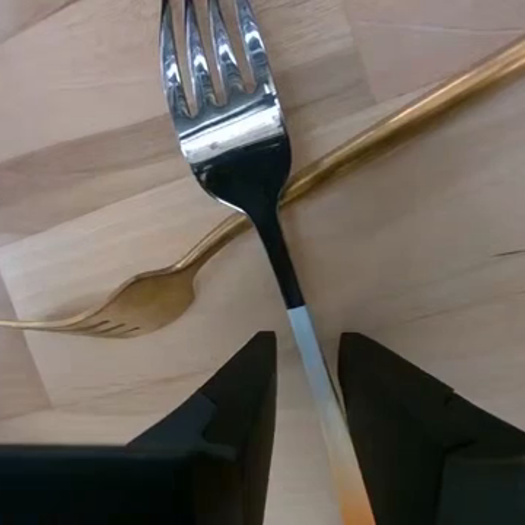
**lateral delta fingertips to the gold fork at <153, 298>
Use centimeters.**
3.7 cm left

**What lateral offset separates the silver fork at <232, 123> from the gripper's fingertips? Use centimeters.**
1.7 cm left

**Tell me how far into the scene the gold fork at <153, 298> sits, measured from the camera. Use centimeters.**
11.8 cm

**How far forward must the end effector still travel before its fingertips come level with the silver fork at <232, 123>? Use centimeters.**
0.6 cm

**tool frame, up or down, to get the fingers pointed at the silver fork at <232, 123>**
up

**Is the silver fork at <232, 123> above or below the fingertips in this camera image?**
above

